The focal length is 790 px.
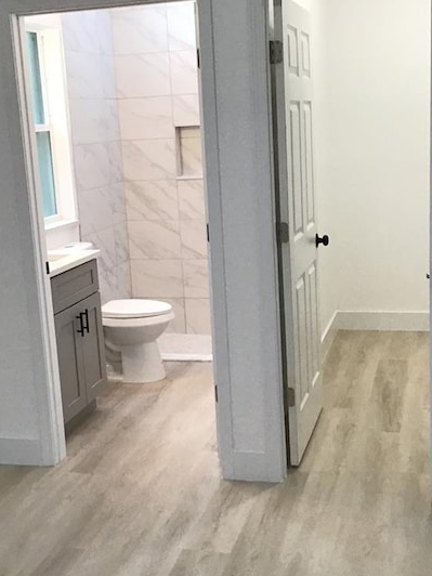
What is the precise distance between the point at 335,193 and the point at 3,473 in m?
3.11

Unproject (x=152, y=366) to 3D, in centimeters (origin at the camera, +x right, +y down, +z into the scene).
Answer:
(-40, 48, 485)

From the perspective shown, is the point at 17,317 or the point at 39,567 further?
the point at 17,317

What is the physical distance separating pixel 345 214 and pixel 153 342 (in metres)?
1.78

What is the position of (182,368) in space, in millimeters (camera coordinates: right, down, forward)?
(-218, 520, 5073)

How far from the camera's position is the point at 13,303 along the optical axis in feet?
11.8

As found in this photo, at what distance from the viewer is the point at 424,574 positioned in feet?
8.80

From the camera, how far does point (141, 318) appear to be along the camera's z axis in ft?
15.3

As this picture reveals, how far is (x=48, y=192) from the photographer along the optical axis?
484 centimetres

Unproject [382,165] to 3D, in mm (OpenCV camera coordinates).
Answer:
(1165, -860, 5518)

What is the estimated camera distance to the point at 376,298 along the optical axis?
18.9 ft

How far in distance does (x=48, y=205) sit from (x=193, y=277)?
131cm

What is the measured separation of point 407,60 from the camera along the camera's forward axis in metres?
5.33

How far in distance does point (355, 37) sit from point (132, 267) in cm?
226

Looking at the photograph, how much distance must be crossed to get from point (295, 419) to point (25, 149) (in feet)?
5.51

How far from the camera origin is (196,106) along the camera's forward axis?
215 inches

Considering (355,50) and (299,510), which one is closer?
(299,510)

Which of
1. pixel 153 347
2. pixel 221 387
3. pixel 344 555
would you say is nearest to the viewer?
pixel 344 555

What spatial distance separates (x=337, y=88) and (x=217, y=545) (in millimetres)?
3562

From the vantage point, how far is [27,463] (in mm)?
3723

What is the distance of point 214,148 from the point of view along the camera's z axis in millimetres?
3166

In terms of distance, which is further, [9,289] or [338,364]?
[338,364]

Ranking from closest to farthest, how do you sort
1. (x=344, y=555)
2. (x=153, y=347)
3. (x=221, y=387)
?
(x=344, y=555)
(x=221, y=387)
(x=153, y=347)
